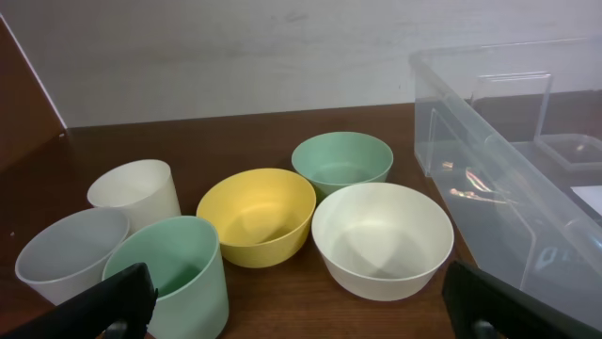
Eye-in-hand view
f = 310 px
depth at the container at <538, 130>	16.8 inches.
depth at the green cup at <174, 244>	9.8 inches.
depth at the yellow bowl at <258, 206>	14.3 inches.
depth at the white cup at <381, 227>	12.5 inches.
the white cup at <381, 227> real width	4.6 inches.
